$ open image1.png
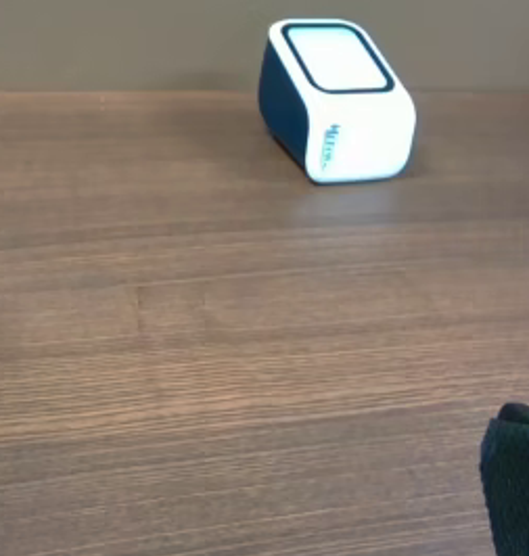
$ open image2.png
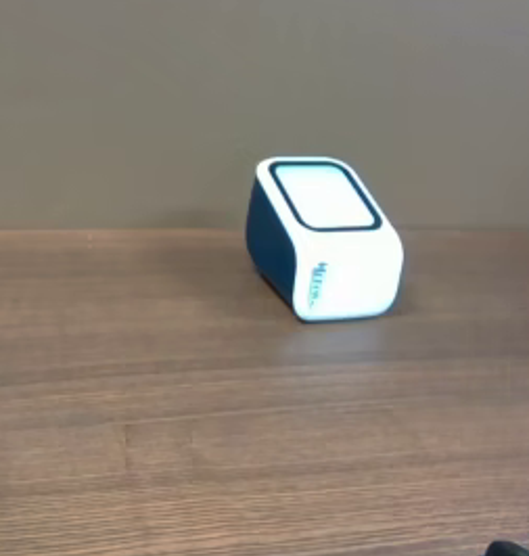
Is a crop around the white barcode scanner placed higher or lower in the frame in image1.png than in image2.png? Higher
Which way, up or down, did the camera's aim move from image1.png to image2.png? Up
